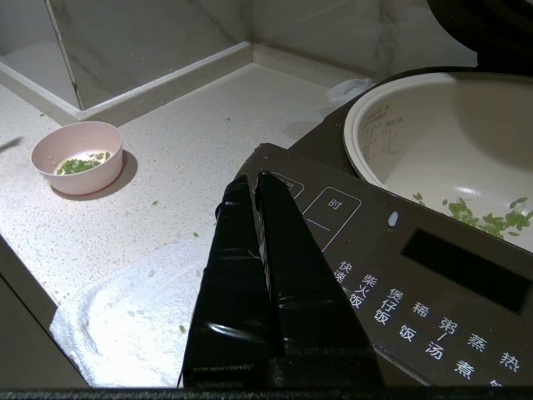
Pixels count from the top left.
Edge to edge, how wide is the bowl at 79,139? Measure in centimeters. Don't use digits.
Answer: twelve centimetres
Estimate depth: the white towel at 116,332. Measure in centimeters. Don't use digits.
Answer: thirty-two centimetres
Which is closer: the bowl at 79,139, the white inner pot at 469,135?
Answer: the white inner pot
